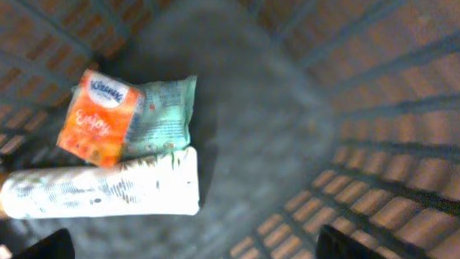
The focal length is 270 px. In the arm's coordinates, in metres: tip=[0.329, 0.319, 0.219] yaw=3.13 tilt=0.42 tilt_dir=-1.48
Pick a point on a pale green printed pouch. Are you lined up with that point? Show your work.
Pale green printed pouch: at (160, 136)
Where the gripper would land: (205, 171)
Gap right in the picture: about -0.043 m
Gap up in the picture: about 0.037 m
Picture right, in the arm's axes = (cos(yaw), sin(yaw)) = (cos(3.13), sin(3.13)) = (-1.000, 0.012)
Picture up, in the arm's axes = (-sin(yaw), cos(yaw)) = (-0.012, -1.000)
Move = gap right * picture right + gap up * picture up = -0.043 * (-1.000, 0.012) + 0.037 * (-0.012, -1.000) = (0.043, -0.038) m
New position = tip + move = (0.329, 0.319) + (0.043, -0.038) = (0.372, 0.281) m
Distance to move = sqrt(0.043^2 + (-0.038)^2) = 0.057 m
Lined up (within 0.02 m)? 0.057 >= 0.02, so no
